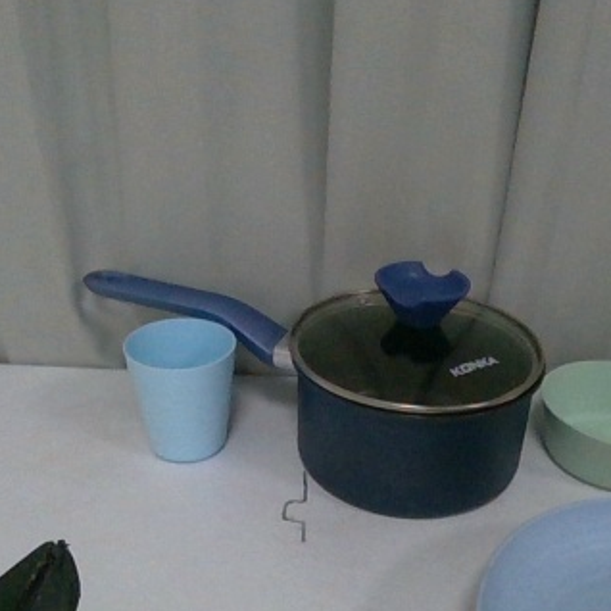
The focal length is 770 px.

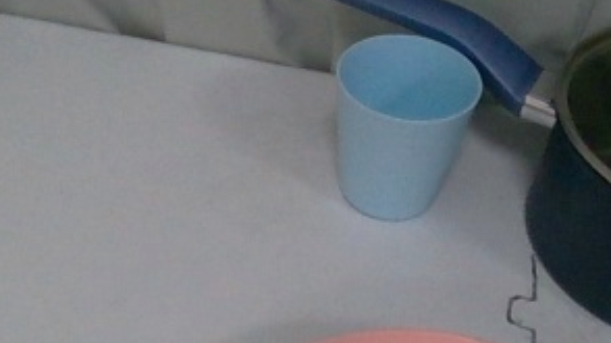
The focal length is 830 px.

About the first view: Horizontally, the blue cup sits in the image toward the left.
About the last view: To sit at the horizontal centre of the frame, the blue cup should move left.
